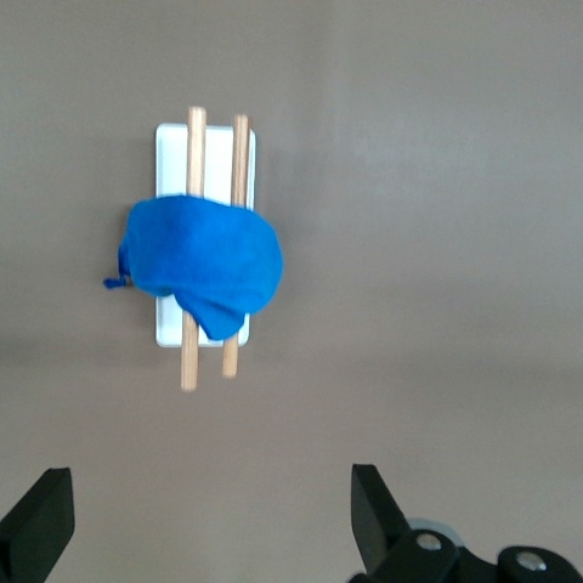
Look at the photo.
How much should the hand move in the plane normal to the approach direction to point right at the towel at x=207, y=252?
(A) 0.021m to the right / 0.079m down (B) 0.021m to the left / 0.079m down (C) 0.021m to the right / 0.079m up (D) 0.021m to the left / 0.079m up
(D) 0.021m to the left / 0.079m up
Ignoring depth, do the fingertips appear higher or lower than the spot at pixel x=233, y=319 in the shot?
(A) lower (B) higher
(A) lower
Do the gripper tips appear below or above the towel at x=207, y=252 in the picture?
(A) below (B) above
(A) below
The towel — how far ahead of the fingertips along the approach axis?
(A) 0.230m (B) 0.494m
(A) 0.230m
